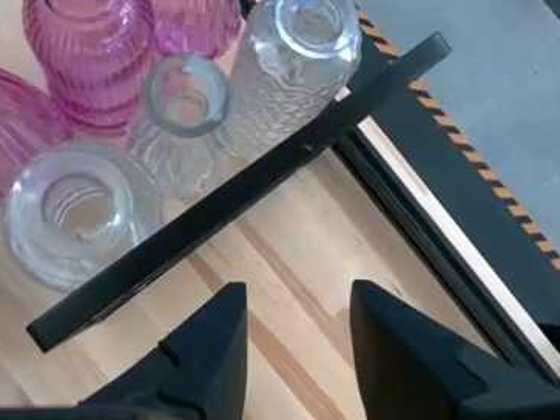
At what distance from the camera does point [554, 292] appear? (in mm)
Approx. 1407 mm.

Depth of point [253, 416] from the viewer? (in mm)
Approx. 346 mm.

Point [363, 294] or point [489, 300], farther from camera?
Point [489, 300].

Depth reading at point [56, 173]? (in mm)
Approx. 207 mm.

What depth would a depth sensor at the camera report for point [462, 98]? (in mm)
Approx. 1468 mm.

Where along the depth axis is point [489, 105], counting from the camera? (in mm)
Approx. 1485 mm.

